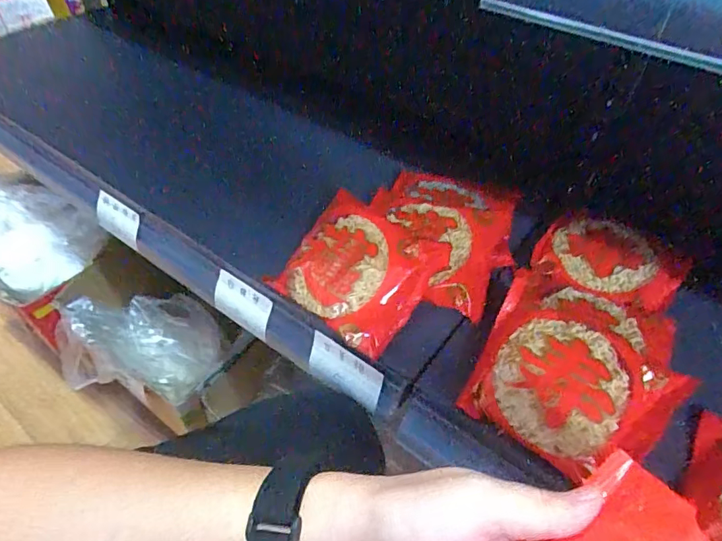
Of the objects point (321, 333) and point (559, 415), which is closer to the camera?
point (559, 415)

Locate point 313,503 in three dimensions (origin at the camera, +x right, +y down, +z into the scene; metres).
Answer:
(-0.024, 0.115, 0.236)

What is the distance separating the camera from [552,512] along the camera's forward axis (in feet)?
0.671

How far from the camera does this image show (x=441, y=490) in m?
0.212

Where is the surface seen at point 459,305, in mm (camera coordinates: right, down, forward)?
(84, 30, 410)

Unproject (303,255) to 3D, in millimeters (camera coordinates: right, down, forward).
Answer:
(-51, -13, 430)

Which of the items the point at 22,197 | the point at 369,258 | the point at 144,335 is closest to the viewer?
the point at 369,258

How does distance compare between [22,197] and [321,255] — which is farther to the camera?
[22,197]

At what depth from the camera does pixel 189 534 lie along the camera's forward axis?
0.244 meters

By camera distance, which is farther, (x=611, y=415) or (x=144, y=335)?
(x=144, y=335)

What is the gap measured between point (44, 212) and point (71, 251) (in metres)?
0.115

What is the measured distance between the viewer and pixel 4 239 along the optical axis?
763mm

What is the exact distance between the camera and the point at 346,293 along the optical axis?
1.285ft

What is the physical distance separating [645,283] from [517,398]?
0.190 m

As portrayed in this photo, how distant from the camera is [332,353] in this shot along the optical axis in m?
0.394

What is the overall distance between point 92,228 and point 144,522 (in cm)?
65.6

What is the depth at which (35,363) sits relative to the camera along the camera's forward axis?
103.2 cm

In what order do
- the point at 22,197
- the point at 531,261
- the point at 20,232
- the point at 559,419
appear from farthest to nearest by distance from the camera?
the point at 22,197, the point at 20,232, the point at 531,261, the point at 559,419

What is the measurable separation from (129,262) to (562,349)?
0.634 m

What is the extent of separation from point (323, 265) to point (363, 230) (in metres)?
0.046

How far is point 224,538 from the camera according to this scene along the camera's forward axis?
239 mm

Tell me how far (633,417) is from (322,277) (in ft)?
0.837

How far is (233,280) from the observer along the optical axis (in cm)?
44.8
